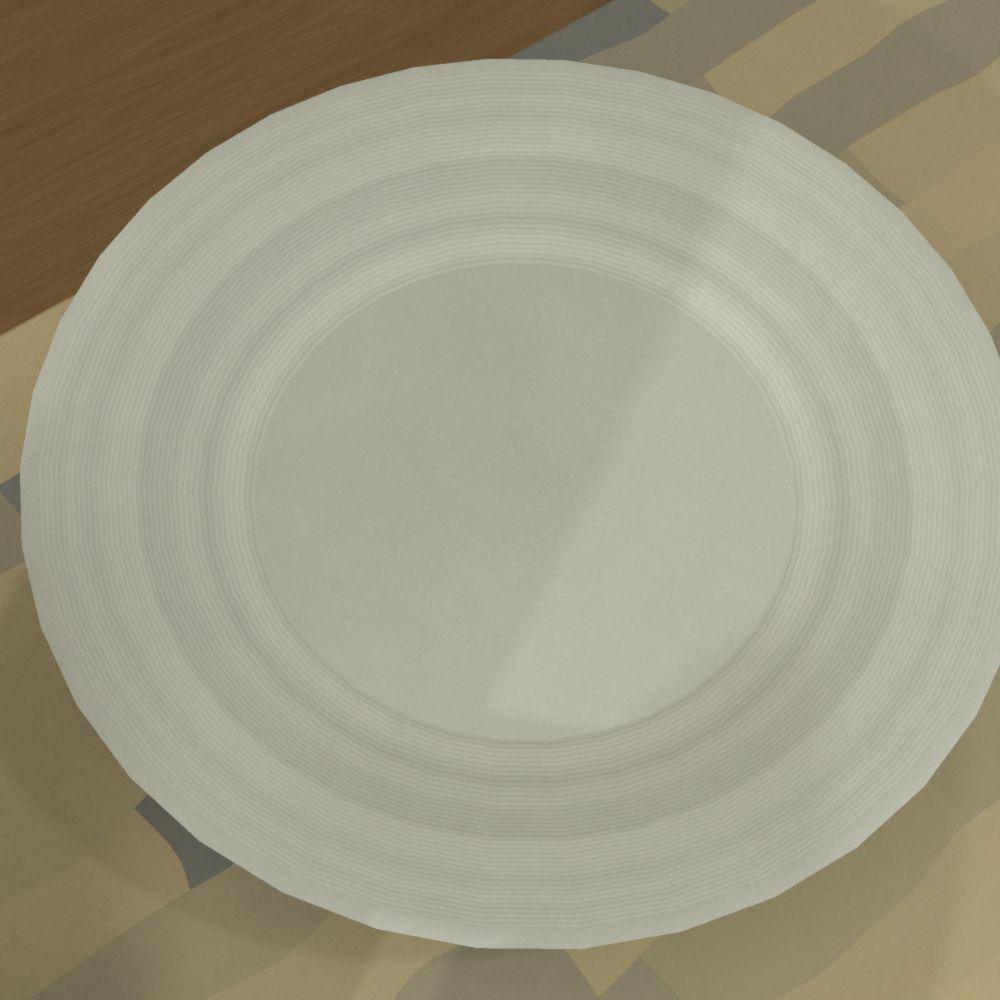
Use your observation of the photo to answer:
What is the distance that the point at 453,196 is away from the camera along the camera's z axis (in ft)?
1.021

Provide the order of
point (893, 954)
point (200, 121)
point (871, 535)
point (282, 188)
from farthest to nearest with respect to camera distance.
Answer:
point (200, 121) > point (282, 188) > point (871, 535) > point (893, 954)

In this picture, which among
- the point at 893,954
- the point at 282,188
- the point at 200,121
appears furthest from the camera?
the point at 200,121

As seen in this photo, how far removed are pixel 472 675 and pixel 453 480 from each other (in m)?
0.040

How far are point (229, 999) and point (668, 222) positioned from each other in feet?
0.569

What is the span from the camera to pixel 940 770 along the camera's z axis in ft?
0.876

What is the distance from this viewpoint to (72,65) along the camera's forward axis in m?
1.570

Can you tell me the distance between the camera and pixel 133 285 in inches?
11.35

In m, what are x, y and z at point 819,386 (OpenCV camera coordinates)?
(0.063, -0.022, 0.294)

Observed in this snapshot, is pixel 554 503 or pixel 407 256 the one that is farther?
pixel 407 256

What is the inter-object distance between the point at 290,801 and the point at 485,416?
8.8cm

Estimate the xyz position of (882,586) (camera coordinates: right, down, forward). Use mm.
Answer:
(69, 16, 270)

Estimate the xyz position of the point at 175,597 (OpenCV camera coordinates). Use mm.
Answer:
(-58, 17, 267)

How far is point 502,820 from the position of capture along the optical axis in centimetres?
25.0

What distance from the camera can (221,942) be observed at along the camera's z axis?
0.251 m

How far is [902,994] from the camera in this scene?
24.9cm

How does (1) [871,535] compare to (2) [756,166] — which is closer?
(1) [871,535]

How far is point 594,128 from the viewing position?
31.2 cm

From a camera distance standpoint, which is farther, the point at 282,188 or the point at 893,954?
the point at 282,188

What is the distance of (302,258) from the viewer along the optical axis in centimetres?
30.3

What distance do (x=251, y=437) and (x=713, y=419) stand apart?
91 mm

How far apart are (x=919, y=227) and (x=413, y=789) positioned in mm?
166

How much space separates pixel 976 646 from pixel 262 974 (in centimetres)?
13.3
